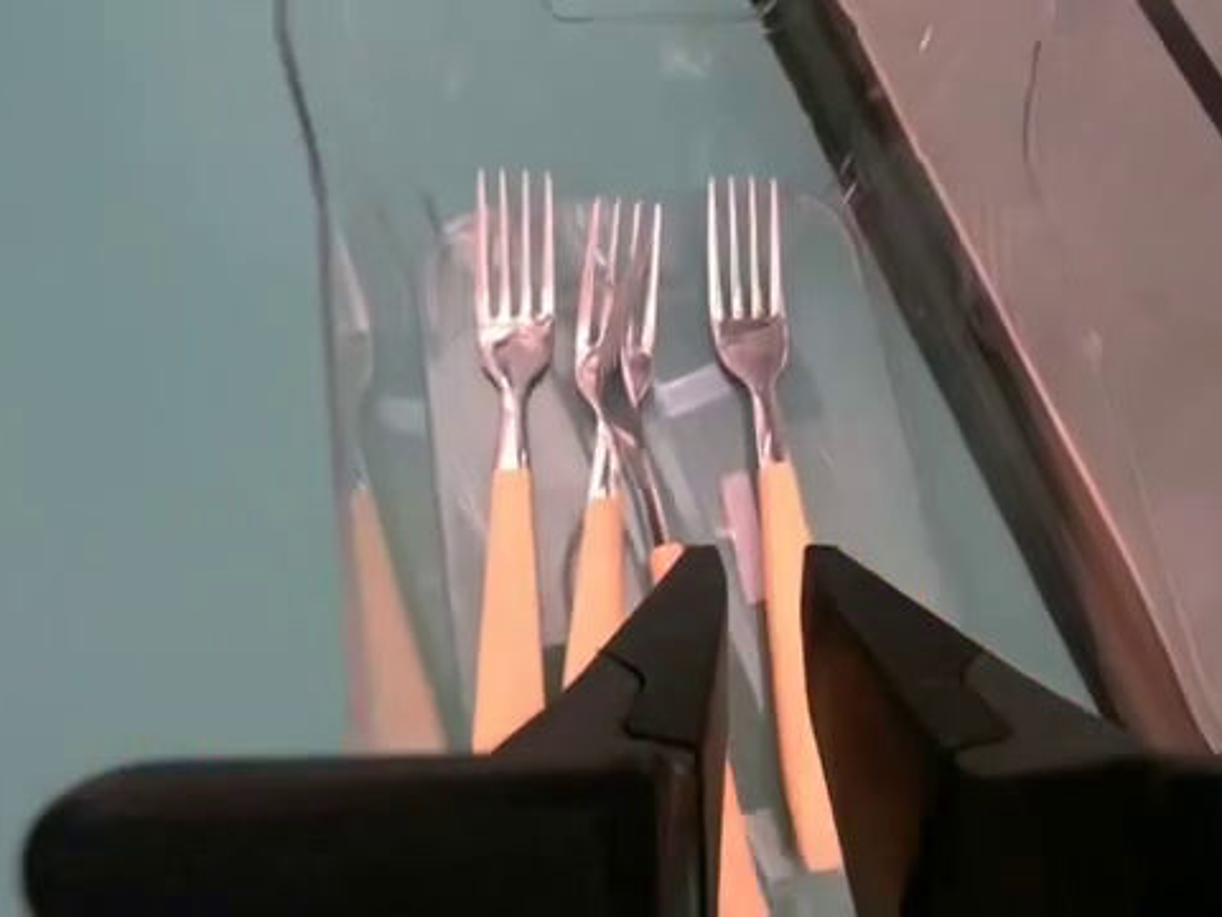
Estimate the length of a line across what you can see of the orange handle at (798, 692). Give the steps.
Real size ≈ 11.3 cm
Edges: (775, 462), (816, 870)
Apparent size = √((816 − 775)² + (870 − 462)²) = 410 px
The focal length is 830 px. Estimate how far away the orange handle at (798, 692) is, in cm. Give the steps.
Distance = focal length × real size / apparent size = 830 × 11.3 / 410 = 22.9 cm
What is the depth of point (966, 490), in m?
0.265
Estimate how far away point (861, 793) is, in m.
0.079
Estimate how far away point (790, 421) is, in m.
0.264
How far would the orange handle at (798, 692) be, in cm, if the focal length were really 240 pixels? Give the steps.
Distance = focal length × real size / apparent size = 240 × 11.3 / 410 = 6.6 cm
